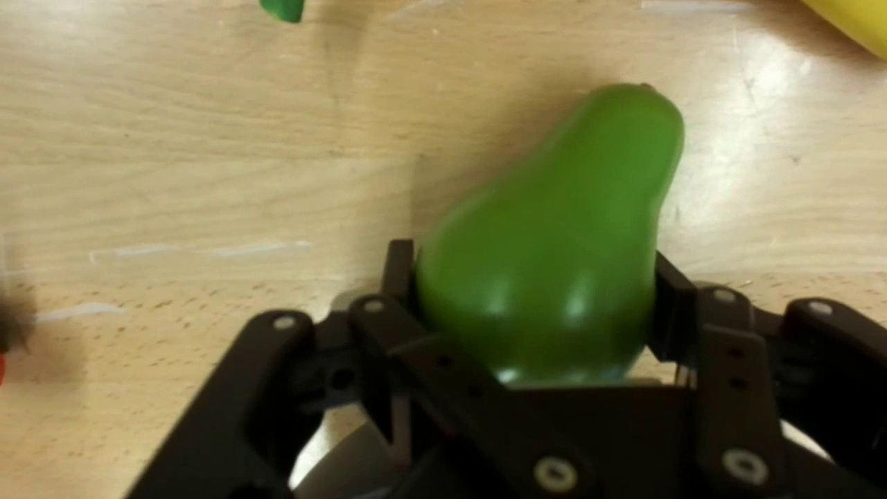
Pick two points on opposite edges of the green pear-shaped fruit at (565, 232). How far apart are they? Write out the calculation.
Real span ≈ 5.4 cm
Opposite edges: (450, 212), (655, 249)
Span in pixels = √((655 - 450)² + (249 - 212)²) = 208 px
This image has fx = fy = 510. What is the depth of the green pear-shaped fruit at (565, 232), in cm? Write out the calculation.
Depth = focal length · real span / span in pixels = 510 · 5.4 / 208 = 13.2 cm
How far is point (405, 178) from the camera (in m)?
0.167
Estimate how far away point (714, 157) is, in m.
0.162
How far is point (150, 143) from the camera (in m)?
0.165
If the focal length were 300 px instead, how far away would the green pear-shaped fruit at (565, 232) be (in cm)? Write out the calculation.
Depth = focal length · real span / span in pixels = 300 · 5.4 / 208 = 7.8 cm
